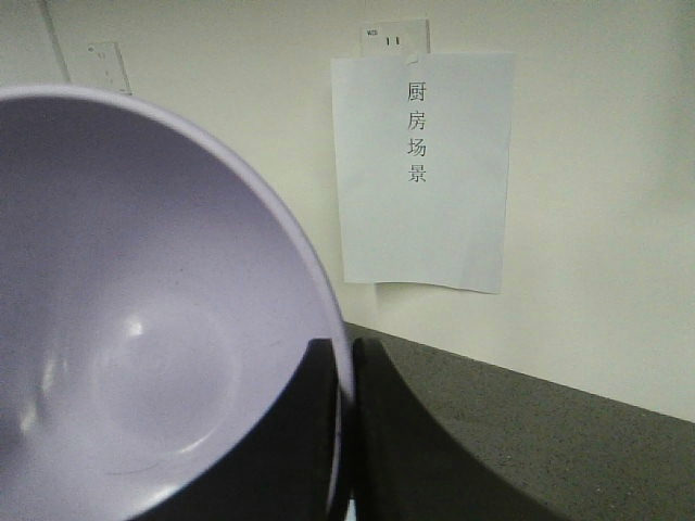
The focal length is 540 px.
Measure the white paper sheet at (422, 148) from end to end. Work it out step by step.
Real size ≈ 29.1 cm
Endpoints: (422, 55), (422, 282)
Size in pixels = 282 − 55 = 227 px
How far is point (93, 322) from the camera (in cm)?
17.0
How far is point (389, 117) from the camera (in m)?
0.635
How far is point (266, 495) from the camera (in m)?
0.062
